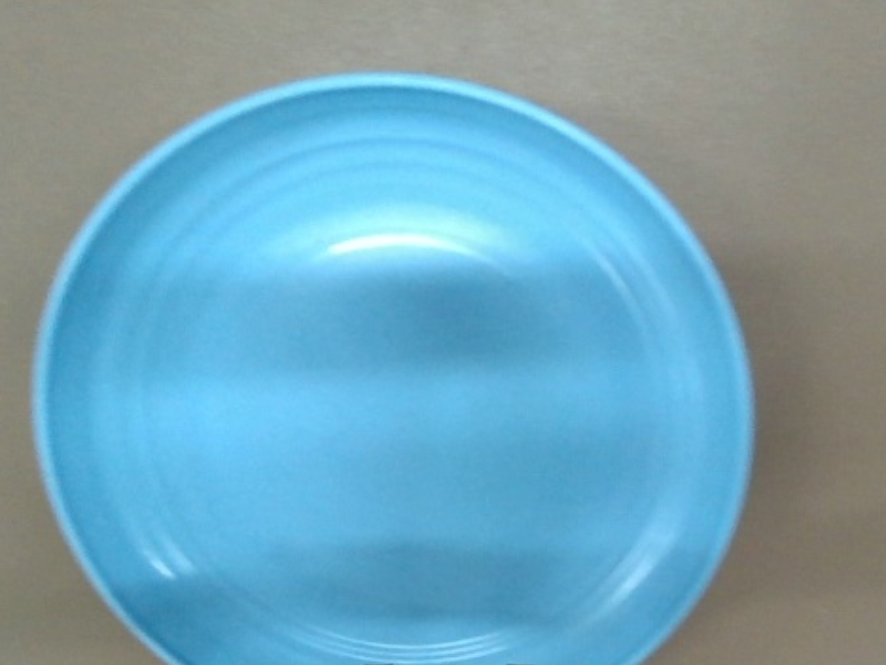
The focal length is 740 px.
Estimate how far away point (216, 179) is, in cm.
19.4
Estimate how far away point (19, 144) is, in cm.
19.8
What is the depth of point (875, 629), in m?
0.256
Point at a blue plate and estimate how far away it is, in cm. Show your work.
Pixel: (392, 389)
Opposite edges: (37, 428), (746, 370)
Size in pixels = sqrt((746 - 37)^2 + (428 - 370)^2) = 711 px
Real size ≈ 19.4 cm
Distance = focal length * real size / size in pixels = 740 * 19.4 / 711 = 20.2 cm
